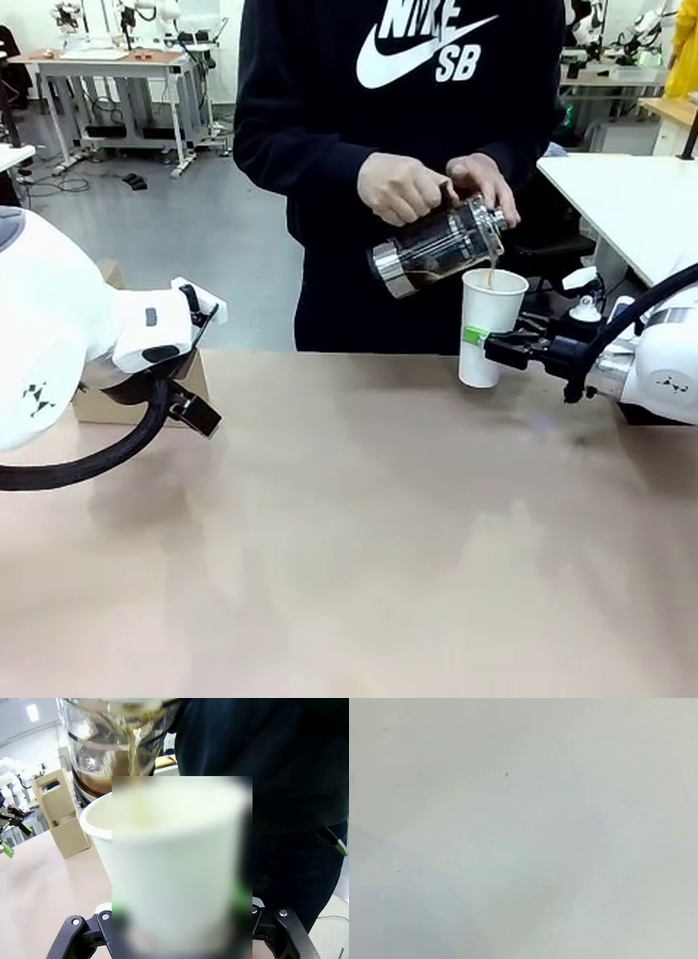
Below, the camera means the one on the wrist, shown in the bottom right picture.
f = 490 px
What depth would a depth sensor at the camera report for the point at [522, 717] (centimetres)? A rough figure will do. Leave out the unit.
26
From the viewpoint of this shot, is the point at [536, 749] under 30cm away? (Y/N)
Y.
Let me know the depth of the point at [506, 954]. [centimetres] A rough figure will do. Leave out the unit.
23
